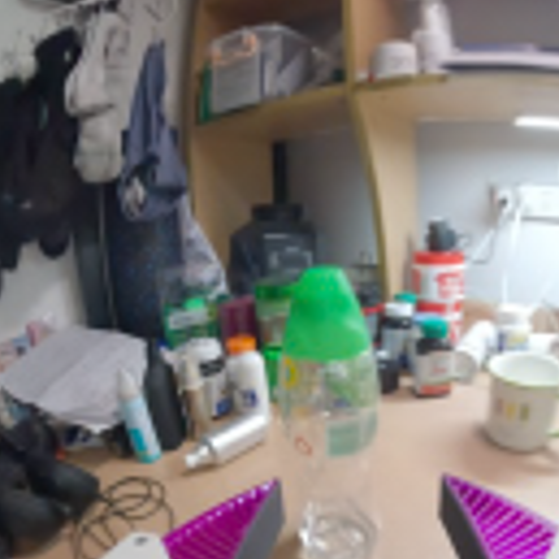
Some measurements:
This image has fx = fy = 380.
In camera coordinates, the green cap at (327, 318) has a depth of 21.5 cm.
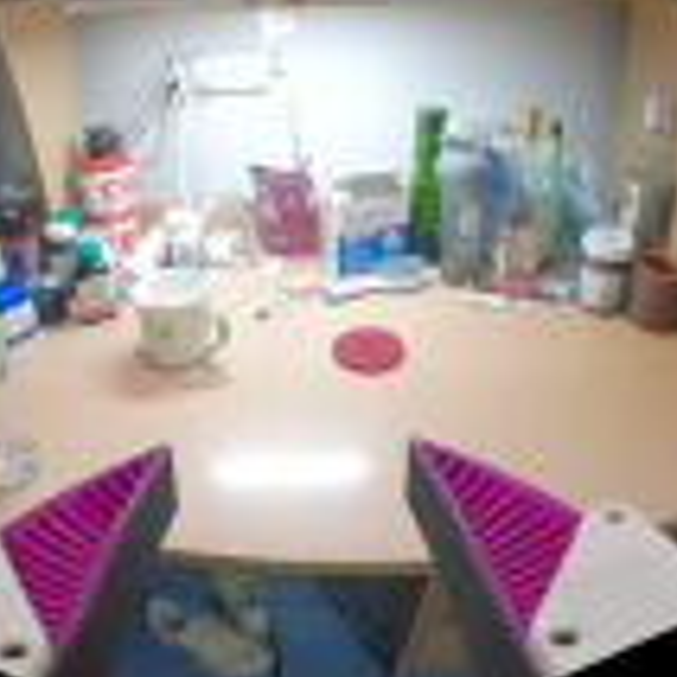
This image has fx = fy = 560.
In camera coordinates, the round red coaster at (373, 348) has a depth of 70.5 cm.
